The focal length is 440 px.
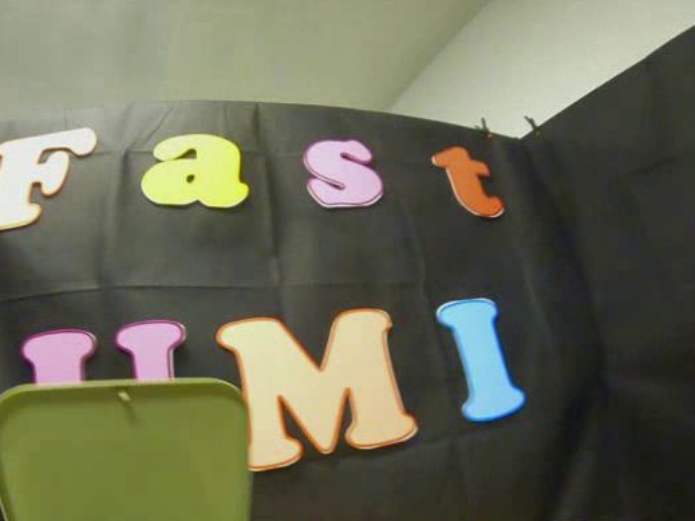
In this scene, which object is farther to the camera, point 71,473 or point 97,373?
point 97,373

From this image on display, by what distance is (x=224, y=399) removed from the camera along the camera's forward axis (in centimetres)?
28.6

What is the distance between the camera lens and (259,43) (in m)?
1.856

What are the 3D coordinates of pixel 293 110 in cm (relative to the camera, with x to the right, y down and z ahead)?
(-12.1, -45.2, 106.3)

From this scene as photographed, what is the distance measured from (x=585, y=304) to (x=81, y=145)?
127.7 cm

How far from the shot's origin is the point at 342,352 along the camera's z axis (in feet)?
2.488

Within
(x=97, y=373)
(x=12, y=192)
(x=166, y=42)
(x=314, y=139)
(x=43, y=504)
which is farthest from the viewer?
(x=166, y=42)

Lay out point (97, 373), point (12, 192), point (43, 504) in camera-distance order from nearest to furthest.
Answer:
point (43, 504)
point (97, 373)
point (12, 192)

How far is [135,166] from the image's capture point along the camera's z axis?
0.814m

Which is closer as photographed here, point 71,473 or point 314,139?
point 71,473

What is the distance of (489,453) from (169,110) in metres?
1.135

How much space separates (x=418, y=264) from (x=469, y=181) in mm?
381

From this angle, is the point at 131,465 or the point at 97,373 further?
the point at 97,373

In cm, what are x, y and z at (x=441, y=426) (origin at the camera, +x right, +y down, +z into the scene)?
(19.3, 35.2, 75.9)

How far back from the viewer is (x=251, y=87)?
6.758 feet

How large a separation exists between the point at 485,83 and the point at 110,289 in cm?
166.5

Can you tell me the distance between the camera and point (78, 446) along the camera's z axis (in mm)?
218

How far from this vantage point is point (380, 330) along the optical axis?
80.8 cm

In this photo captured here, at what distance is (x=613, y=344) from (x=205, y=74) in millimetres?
2138

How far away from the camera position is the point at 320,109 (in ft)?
3.599

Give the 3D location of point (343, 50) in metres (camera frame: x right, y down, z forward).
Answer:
(0.033, -1.220, 1.944)

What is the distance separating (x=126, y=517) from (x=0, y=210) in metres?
0.779

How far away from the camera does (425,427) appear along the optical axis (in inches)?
29.37
